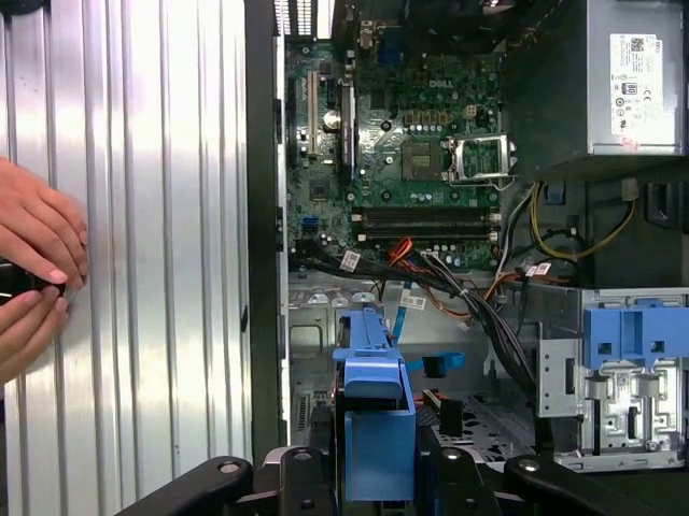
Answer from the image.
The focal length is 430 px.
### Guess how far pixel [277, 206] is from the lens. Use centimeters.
Estimated at 30.0 centimeters.

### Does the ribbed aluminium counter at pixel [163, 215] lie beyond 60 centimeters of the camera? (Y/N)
N

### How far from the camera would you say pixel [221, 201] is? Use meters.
I'd estimate 0.463 meters.

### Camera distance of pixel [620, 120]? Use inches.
Somewhere near 13.0 inches.

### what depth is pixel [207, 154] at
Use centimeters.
I'd estimate 46.1 centimeters.

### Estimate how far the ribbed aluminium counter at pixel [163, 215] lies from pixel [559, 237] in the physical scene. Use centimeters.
approx 44.1 centimeters

